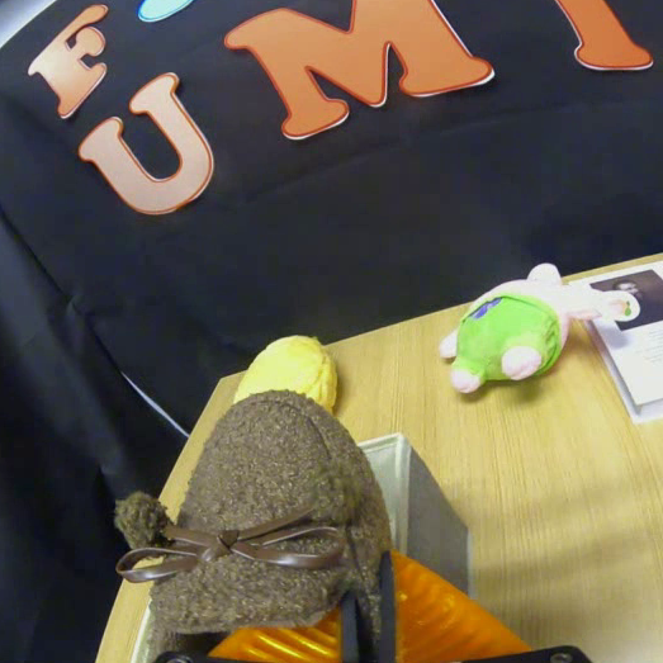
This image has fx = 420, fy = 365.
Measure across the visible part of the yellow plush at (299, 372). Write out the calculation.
Actual size ≈ 13.1 cm
Opposite edges: (248, 368), (337, 375)
Size in the image = √((337 − 248)² + (375 − 368)²) = 89 px
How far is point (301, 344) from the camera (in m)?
0.58
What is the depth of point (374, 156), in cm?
58.6
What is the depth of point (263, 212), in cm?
68.1
